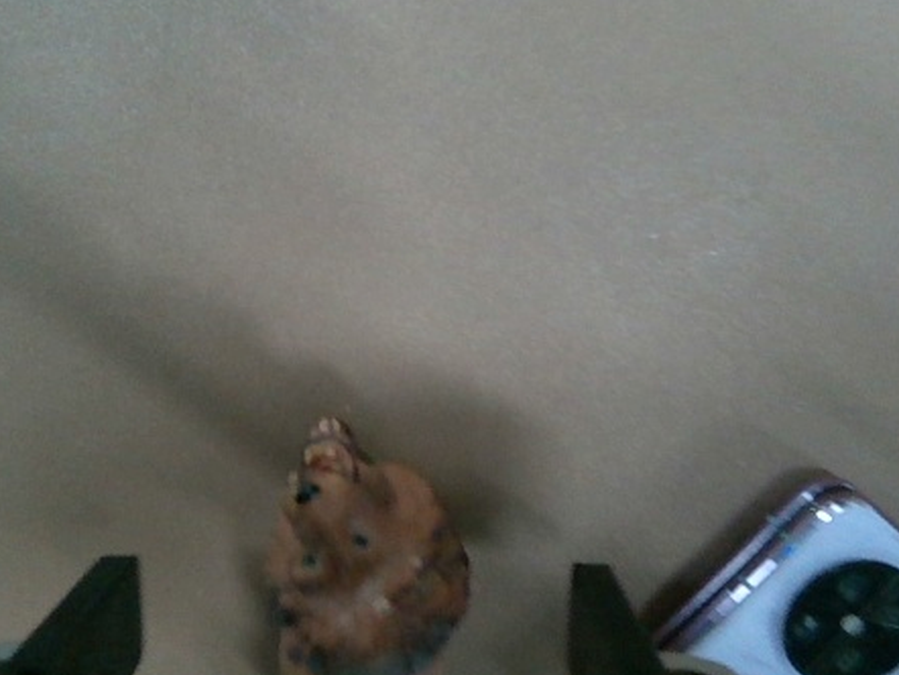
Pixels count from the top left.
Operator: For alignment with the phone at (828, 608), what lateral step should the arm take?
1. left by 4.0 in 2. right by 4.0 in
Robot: 2
